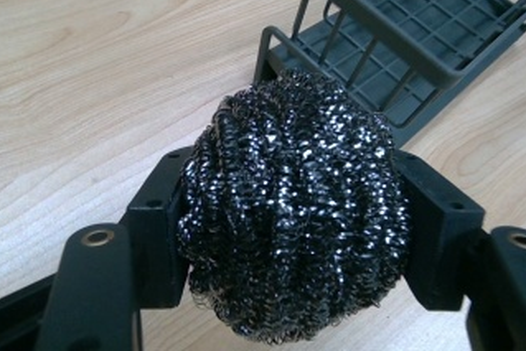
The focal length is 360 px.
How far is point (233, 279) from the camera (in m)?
0.076
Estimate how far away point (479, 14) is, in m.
0.282
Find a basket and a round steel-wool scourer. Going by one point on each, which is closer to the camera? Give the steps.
Basket: at (422, 17), depth ~ 27.4 cm
Round steel-wool scourer: at (294, 223), depth ~ 7.1 cm
Depths: 7.1 < 27.4
Closer to the camera: round steel-wool scourer
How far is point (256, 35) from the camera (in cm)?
27.0
